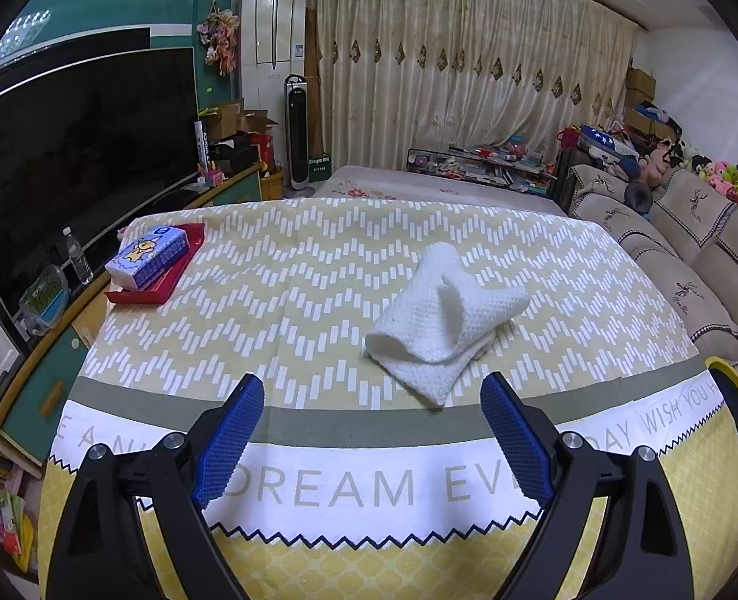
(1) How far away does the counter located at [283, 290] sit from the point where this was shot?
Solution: Approximately 22.9 centimetres.
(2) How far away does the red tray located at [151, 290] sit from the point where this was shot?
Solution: Approximately 21.6 centimetres.
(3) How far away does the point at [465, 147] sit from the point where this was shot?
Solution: Approximately 232.6 centimetres.
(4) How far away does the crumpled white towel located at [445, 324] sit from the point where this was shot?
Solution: Approximately 18.4 centimetres.
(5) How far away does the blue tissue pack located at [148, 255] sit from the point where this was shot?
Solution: Approximately 21.2 centimetres.
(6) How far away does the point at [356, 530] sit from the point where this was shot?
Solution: Approximately 10.7 centimetres.
